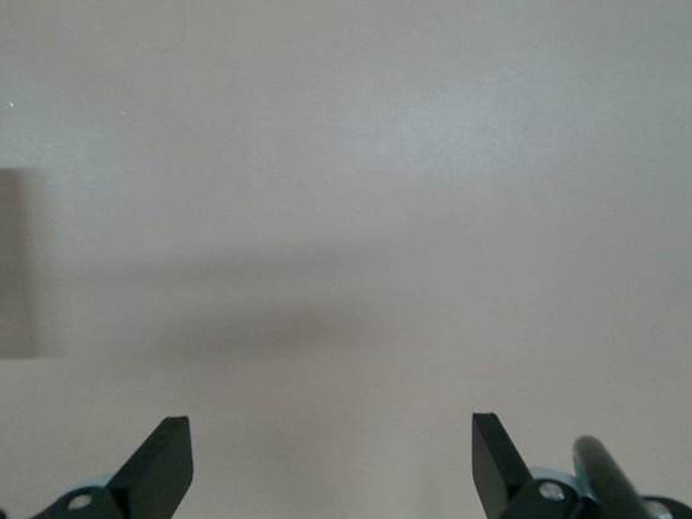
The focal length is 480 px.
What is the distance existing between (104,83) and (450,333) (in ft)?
1.784

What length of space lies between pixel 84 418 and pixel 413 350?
0.462 meters

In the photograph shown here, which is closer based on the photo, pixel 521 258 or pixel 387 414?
pixel 521 258

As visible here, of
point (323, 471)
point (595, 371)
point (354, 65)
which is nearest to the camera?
point (354, 65)

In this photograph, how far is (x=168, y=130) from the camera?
1.979ft

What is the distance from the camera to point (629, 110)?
1.872 feet

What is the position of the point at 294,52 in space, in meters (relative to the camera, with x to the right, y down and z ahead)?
(-0.063, -0.255, 0.581)

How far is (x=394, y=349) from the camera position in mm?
633

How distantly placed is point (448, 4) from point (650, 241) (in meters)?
0.392

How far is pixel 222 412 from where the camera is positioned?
659 millimetres

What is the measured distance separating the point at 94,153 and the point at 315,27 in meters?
0.321

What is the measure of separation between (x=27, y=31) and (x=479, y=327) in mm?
679

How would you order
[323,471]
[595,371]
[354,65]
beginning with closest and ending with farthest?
[354,65]
[595,371]
[323,471]

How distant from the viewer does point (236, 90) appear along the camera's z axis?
59.2 cm

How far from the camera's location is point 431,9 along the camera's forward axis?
1.852ft

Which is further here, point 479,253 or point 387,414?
point 387,414

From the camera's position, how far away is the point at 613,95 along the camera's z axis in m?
0.569

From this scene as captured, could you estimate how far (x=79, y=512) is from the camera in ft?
0.338

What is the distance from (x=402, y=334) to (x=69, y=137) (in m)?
0.496

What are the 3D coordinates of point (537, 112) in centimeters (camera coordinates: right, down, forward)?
(23.7, -18.2, 57.7)

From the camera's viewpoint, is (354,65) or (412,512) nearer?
(354,65)

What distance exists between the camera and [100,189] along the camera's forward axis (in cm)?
61.9

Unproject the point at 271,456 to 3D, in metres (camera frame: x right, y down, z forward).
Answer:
(-0.102, 0.272, 0.666)
